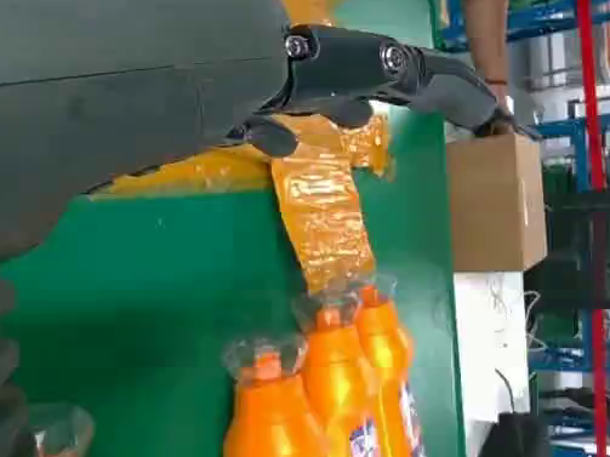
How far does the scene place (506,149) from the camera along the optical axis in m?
0.757

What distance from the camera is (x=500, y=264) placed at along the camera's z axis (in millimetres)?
768

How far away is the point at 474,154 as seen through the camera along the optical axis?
0.777m

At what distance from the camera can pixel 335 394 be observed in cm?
40.0

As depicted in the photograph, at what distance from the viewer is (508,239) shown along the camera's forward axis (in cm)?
76.1

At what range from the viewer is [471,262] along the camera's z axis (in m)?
0.786
